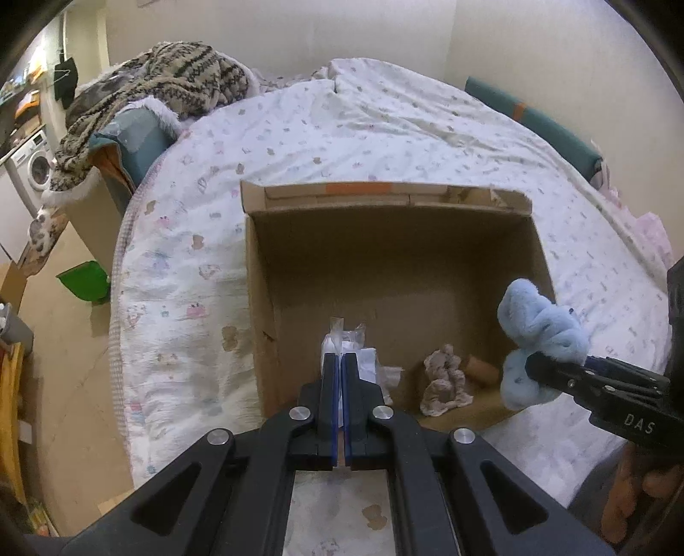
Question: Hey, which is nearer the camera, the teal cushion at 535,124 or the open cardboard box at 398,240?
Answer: The open cardboard box

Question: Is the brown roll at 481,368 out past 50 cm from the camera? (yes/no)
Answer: No

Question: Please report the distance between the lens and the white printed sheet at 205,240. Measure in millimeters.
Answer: 344 mm

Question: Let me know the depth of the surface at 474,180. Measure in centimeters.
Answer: 54.7 cm

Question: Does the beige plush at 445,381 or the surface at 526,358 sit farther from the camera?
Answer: The beige plush at 445,381

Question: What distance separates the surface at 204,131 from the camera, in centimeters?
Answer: 45.6 cm

